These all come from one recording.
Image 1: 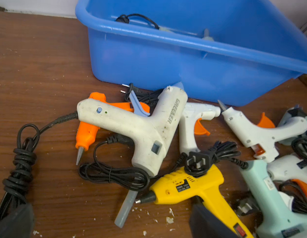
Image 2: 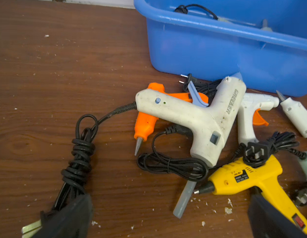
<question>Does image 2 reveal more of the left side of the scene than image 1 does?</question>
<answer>Yes.</answer>
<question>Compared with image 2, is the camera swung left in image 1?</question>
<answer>No.</answer>
